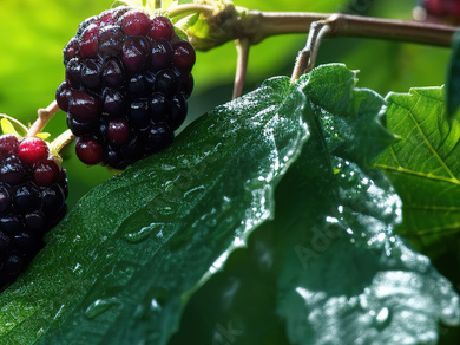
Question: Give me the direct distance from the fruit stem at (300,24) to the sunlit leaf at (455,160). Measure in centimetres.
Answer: about 2.9 centimetres

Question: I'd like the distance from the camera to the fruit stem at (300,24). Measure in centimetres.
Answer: about 16.7 centimetres

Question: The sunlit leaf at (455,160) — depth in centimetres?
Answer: about 15.6 centimetres

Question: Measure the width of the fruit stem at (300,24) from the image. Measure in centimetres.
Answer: about 0.3 centimetres

